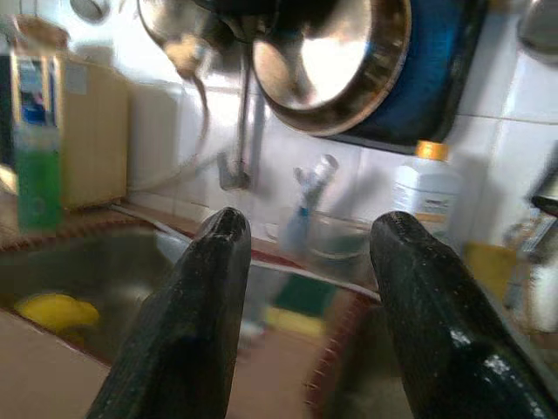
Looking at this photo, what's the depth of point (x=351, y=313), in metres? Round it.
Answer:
0.45 m
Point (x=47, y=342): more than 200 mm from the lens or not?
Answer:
Yep
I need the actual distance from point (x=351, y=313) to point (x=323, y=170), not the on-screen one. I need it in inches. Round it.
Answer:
8 in
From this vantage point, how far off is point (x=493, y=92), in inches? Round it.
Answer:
20 in
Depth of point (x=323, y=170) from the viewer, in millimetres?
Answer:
529 mm
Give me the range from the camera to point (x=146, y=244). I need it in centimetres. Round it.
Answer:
68 cm
